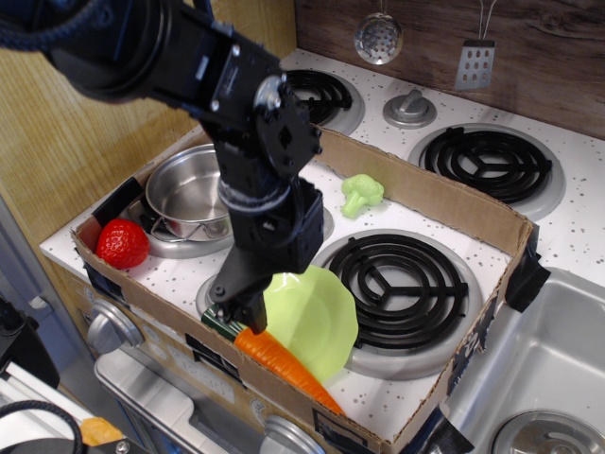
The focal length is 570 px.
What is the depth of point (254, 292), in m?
0.337
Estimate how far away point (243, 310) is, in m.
0.334
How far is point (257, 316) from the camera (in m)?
0.343
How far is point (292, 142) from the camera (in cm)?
27.8
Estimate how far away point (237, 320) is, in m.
0.372
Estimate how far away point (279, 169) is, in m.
0.279
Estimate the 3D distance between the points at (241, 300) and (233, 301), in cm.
0.5
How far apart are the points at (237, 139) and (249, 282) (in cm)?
8.5
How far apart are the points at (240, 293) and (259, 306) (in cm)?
1.7
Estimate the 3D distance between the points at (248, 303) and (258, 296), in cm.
0.9
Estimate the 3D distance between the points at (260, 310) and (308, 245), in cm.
5.7
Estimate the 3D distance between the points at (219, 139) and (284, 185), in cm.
4.4
